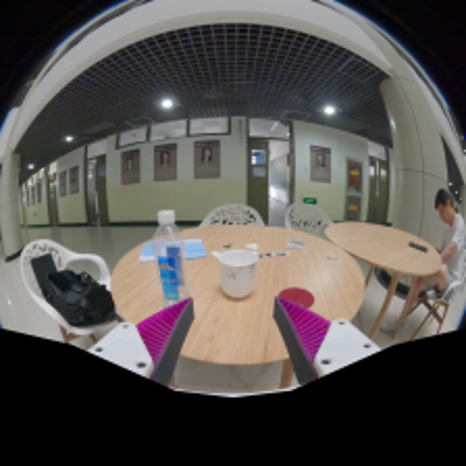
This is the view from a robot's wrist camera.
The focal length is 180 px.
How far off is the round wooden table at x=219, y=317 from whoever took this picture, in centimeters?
About 36.0 cm from the camera.
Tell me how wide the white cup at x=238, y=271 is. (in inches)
Probably around 3.0 in.
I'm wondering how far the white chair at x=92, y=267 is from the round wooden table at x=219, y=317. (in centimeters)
Roughly 264.9 cm.
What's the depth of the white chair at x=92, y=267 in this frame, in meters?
2.025 m, roughly.
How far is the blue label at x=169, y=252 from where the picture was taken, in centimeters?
The blue label at x=169, y=252 sits about 32.0 cm away.
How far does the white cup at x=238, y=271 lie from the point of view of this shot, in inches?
15.5 in.
